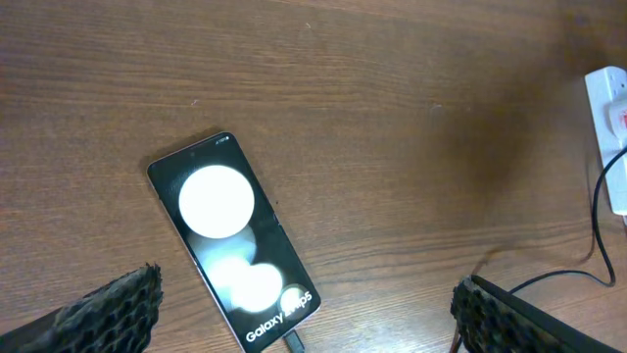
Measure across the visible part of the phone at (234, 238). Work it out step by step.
True span: about 16.5 cm
Edges: (186, 147), (285, 333)
Apparent span = sqrt((285 - 186)^2 + (333 - 147)^2) = 211 px
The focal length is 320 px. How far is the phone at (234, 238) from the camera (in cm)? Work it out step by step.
Depth = focal length * true span / apparent span = 320 * 16.5 / 211 = 25.0 cm
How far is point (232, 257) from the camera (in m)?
0.245
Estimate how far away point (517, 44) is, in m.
0.421
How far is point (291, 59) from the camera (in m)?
0.297
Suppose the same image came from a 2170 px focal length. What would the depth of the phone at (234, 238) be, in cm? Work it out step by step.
Depth = focal length * true span / apparent span = 2170 * 16.5 / 211 = 169.7 cm
